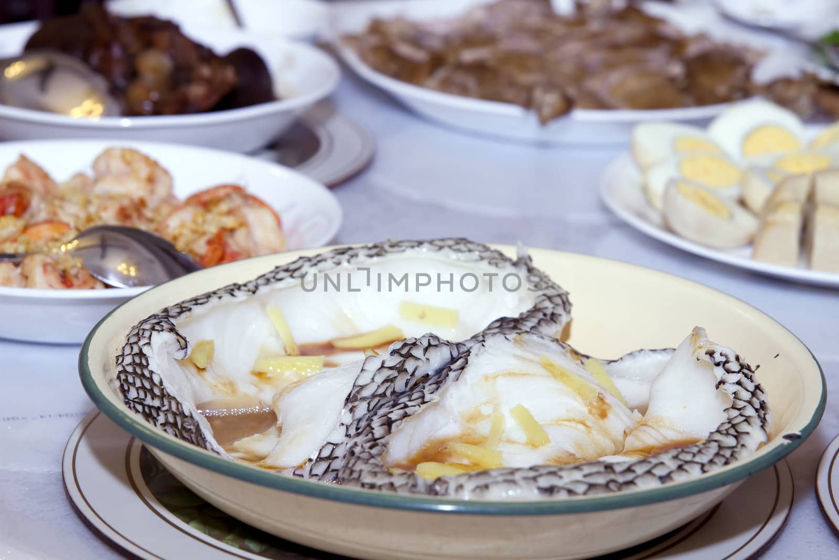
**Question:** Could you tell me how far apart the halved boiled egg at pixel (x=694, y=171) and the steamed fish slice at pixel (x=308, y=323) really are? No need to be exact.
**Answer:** They're about 33 centimeters apart.

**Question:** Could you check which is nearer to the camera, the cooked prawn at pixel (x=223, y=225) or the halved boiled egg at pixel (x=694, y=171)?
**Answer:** The cooked prawn, it seems.

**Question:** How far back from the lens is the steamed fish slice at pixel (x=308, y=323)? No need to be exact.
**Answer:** The camera is 50 centimeters from the steamed fish slice at pixel (x=308, y=323).

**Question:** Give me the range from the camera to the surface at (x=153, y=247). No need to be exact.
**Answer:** Its depth is about 58 centimeters.

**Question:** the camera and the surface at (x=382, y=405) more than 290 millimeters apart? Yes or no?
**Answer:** yes

